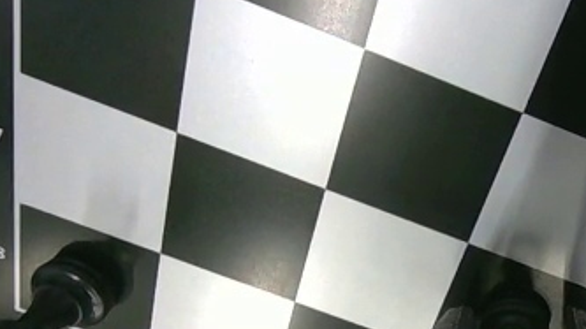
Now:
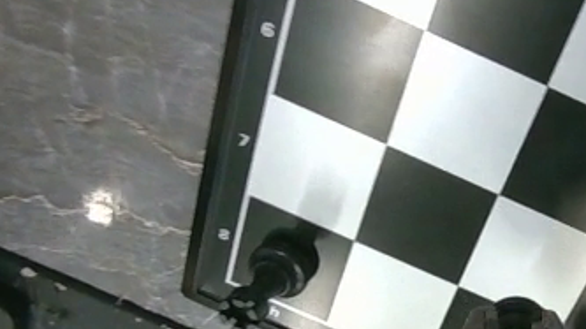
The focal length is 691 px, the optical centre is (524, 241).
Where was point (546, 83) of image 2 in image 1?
[362, 45]
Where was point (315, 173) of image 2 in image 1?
[95, 172]
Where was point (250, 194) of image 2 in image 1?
[20, 201]
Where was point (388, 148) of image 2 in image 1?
[179, 137]
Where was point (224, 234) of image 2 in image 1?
out of view
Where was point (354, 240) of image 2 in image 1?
[160, 252]
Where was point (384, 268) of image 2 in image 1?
[203, 284]
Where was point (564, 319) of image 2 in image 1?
out of view
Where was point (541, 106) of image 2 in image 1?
[359, 74]
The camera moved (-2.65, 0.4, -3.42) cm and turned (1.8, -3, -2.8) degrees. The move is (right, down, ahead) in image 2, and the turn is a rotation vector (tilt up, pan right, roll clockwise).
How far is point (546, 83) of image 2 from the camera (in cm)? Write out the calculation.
Match in image 1: (362, 45)
Lens distortion: small
Without the rotation = (362, 45) rotated by (-1.8, 3, 2.8) degrees = (410, 64)
Parallax in x = 410 - 546 = -136 px
Pixels from centre = 410 - 524 = -114 px
Depth = (focal length · move right - pixels from centre · move ahead) / parallax = (691 · (-2.65) - (-114) · (-3.42)) / (-136) = (-1831.15 - 389.88) / (-136) = -2221.03 / (-136) = 16.3 cm
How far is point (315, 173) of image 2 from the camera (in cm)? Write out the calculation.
Match in image 1: (95, 172)
Lens distortion: small
Without the rotation = (95, 172) rotated by (-1.8, 3, 2.8) degrees = (148, 176)
Parallax in x = 148 - 315 = -167 px
Pixels from centre = 148 - 524 = -376 px
Depth = (focal length · move right - pixels from centre · move ahead) / parallax = (691 · (-2.65) - (-376) · (-3.42)) / (-167) = (-1831.15 - 1285.92) / (-167) = -3117.07 / (-167) = 18.7 cm
